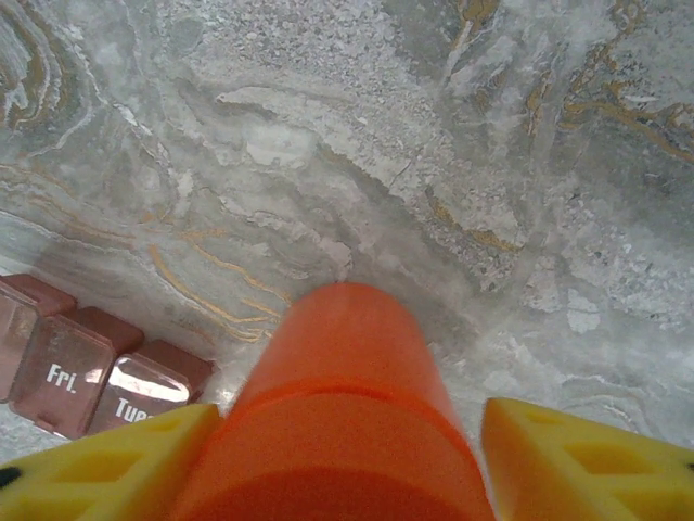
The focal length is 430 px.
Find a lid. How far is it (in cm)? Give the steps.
Location: (76, 346)
Edges: (30, 343), (102, 386)
Apparent size = √((102 − 30)² + (386 − 343)²) = 84 px
Real size ≈ 2.9 cm
Distance from the camera = focal length × real size / apparent size = 430 × 2.9 / 84 = 14.8 cm
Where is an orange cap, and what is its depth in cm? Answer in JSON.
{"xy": [341, 429], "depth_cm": 6.0}
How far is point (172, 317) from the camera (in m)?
0.161
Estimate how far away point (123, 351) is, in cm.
14.4
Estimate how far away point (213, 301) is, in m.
0.160
